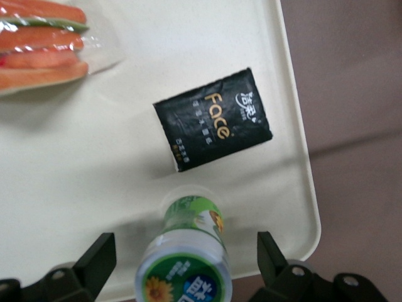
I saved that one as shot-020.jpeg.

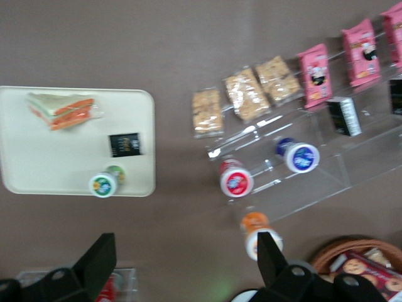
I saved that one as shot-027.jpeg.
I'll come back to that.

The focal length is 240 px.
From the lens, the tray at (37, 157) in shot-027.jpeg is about 60.0 cm away.
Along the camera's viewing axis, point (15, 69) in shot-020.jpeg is 14.1 cm out.
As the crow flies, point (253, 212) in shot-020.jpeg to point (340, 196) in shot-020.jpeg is 7.6 cm.
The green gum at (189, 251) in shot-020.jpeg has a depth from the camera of 12.6 cm.
